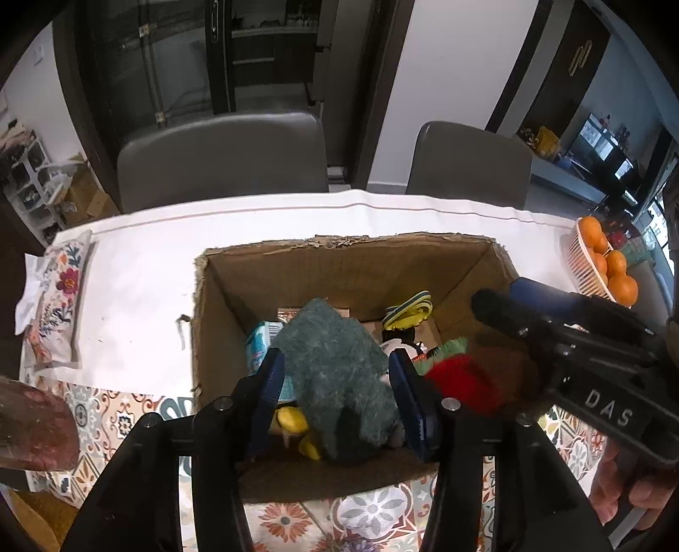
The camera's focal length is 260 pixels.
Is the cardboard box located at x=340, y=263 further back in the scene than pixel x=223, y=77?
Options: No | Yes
No

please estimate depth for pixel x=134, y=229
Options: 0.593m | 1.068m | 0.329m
0.329m

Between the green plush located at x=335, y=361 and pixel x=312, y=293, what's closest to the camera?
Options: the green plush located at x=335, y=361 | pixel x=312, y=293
the green plush located at x=335, y=361

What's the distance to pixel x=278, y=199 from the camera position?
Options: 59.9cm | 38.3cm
38.3cm

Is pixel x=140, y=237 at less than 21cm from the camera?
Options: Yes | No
No

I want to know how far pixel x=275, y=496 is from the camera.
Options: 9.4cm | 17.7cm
9.4cm

